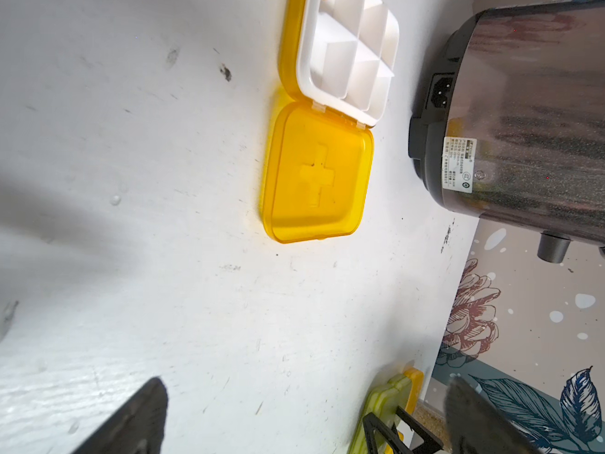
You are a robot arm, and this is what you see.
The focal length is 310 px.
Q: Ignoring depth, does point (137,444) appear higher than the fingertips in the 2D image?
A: No.
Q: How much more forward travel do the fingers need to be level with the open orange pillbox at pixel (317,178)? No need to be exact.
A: 12 cm or so.
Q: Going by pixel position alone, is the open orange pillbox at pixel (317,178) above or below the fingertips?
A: In the frame, the open orange pillbox at pixel (317,178) is above the fingertips.
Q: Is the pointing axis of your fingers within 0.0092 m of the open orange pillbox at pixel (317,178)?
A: No
